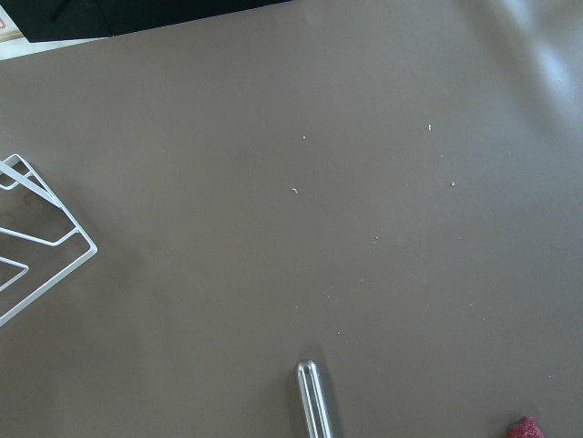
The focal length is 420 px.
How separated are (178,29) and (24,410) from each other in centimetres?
42.8

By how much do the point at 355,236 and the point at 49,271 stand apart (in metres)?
0.31

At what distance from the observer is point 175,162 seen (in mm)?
456

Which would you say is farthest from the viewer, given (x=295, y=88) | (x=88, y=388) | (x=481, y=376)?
(x=295, y=88)

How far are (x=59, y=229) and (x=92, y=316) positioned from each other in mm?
95

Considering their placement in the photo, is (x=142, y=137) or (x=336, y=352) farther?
(x=142, y=137)

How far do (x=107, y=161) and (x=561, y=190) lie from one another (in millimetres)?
508

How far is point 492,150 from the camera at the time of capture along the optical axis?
0.49 metres

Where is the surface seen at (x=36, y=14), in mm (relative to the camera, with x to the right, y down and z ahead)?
(-305, -248, 504)

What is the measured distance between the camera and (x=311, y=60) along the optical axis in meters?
0.50

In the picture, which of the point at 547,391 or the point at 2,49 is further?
the point at 2,49

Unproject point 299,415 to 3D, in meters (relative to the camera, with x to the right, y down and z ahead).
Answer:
(0.007, 0.184, 0.402)

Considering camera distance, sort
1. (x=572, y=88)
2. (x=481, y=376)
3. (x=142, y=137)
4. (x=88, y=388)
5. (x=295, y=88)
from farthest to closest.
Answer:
1. (x=572, y=88)
2. (x=295, y=88)
3. (x=142, y=137)
4. (x=481, y=376)
5. (x=88, y=388)

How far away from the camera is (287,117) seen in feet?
1.58

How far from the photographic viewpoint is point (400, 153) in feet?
1.58

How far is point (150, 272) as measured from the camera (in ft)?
1.39

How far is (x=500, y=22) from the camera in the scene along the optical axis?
0.54 metres

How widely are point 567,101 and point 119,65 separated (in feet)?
1.75

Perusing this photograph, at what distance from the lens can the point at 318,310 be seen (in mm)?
429

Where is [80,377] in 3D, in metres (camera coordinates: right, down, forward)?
(-0.197, 0.145, 0.395)

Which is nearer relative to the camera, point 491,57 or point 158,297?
point 158,297

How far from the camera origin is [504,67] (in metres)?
0.52

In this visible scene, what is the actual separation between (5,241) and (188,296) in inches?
7.46
